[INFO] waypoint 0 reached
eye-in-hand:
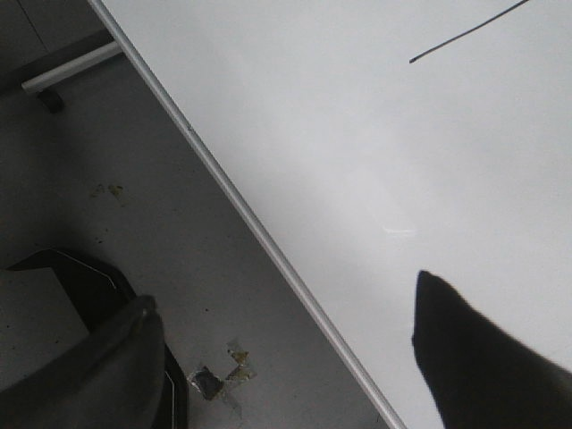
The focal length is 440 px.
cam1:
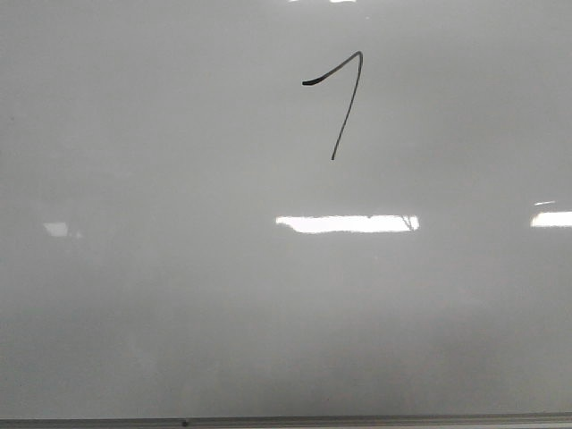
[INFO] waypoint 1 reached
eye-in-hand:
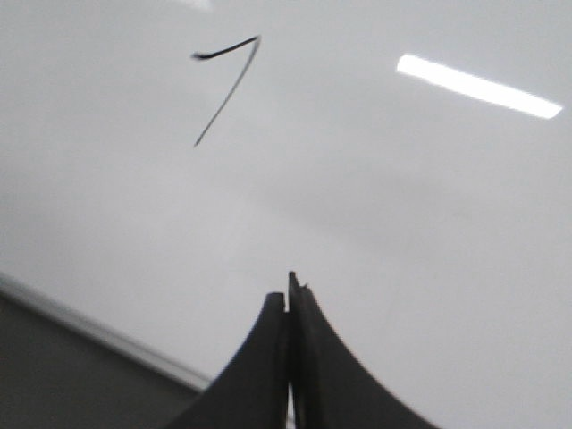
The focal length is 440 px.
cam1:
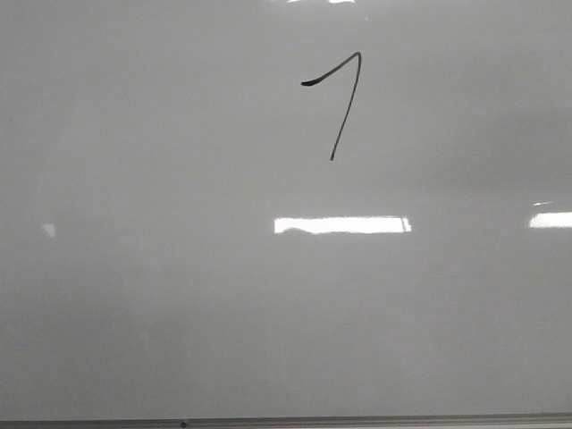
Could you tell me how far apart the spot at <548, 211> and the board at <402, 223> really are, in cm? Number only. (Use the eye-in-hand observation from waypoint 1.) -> 11.4
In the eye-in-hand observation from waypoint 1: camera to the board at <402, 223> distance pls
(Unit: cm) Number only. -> 38.1
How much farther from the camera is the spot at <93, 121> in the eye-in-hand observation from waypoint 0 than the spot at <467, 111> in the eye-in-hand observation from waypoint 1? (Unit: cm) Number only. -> 61.8
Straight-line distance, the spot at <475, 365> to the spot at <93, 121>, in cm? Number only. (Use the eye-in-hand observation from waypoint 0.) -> 104.6
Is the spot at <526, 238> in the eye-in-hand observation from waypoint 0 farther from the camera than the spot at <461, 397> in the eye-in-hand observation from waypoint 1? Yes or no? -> no
